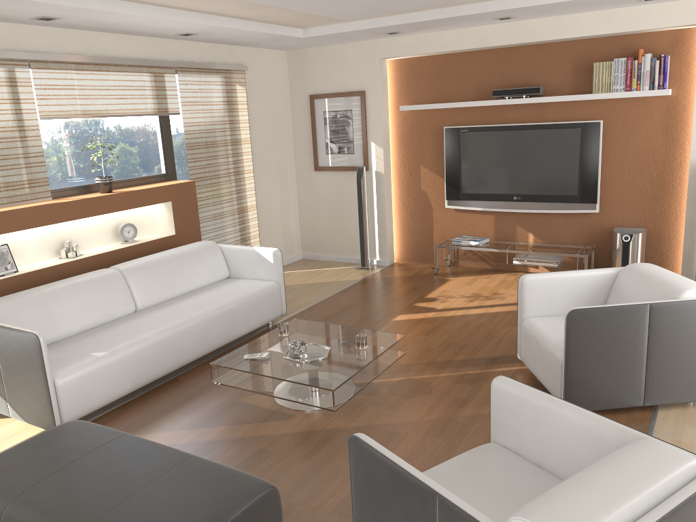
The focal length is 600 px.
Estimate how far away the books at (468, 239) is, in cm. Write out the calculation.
Edge pixels: (451, 239), (488, 242)
Actual size ≈ 39.4 cm
Size in pixels = √((488 − 451)² + (242 − 239)²) = 37 px
Depth = focal length × actual size / size in pixels = 600 × 39.4 / 37 = 638.9 cm
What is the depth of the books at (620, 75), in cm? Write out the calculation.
Edge pixels: (620, 58), (618, 91)
Actual size ≈ 30.8 cm
Size in pixels = √((620 − 618)² + (91 − 58)²) = 33 px
Depth = focal length × actual size / size in pixels = 600 × 30.8 / 33 = 560.0 cm
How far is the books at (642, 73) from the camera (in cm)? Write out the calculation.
Edge pixels: (642, 52), (641, 90)
Actual size ≈ 34.5 cm
Size in pixels = √((642 − 641)² + (90 − 52)²) = 38 px
Depth = focal length × actual size / size in pixels = 600 × 34.5 / 38 = 544.7 cm
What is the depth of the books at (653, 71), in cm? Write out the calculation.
Edge pixels: (654, 57), (652, 89)
Actual size ≈ 29.0 cm
Size in pixels = √((654 − 652)² + (89 − 57)²) = 32 px
Depth = focal length × actual size / size in pixels = 600 × 29.0 / 32 = 543.8 cm
